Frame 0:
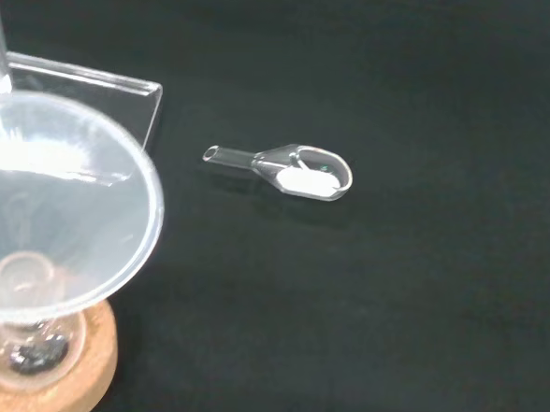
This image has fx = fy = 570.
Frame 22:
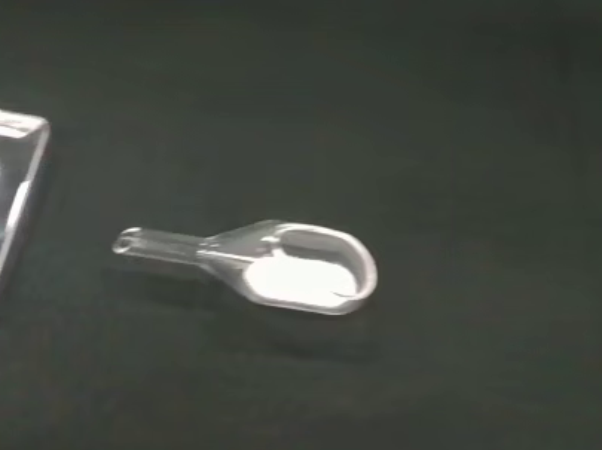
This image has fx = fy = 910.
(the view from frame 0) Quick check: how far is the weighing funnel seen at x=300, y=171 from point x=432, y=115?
151 mm.
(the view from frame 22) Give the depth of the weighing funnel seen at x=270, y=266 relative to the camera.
380 mm.
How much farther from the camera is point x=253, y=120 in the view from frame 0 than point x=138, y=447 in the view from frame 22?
112 mm.
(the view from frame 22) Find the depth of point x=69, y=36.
452 mm.
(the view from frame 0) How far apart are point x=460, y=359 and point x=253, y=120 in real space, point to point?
229 mm.
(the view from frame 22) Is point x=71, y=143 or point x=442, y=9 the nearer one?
Point x=71, y=143.
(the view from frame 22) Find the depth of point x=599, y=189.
450 mm.
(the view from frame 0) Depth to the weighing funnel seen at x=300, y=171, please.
414 mm.
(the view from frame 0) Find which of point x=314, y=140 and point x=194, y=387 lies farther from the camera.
Point x=314, y=140.
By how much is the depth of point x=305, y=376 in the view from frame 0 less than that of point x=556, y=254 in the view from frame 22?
84 mm.
